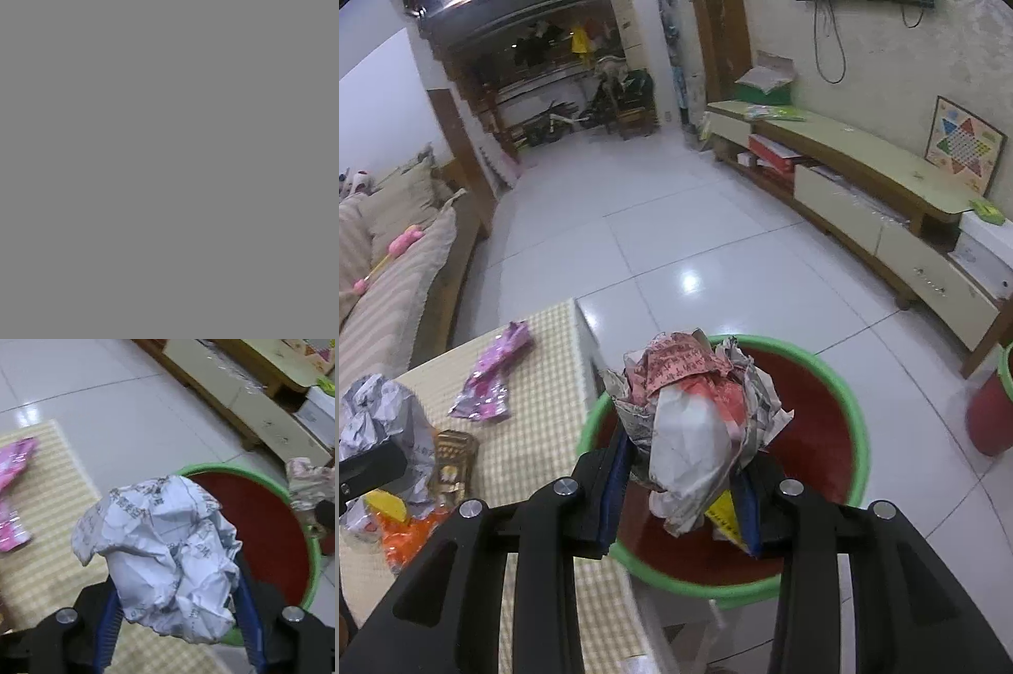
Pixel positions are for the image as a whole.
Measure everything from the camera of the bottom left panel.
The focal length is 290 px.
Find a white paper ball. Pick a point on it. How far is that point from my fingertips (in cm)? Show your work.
Where the fingertips would meet: pixel (180, 563), depth ≈ 13.1 cm
White paper ball: pixel (169, 559), depth ≈ 9.8 cm
Ahead = object depth - fingertip depth = 9.8 - 13.1 = -3.3 cm
Right of the fingertips ≈ -0.3 cm
Down from the fingertips ≈ -1.0 cm
Straight-line distance = sqrt(ahead^2 + right^2 + down^2) = sqrt((-3.3)^2 + (-0.3)^2 + (-1.0)^2) = 3.5 cm
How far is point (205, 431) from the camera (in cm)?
126.2
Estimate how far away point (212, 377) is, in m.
1.267
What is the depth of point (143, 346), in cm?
152.2
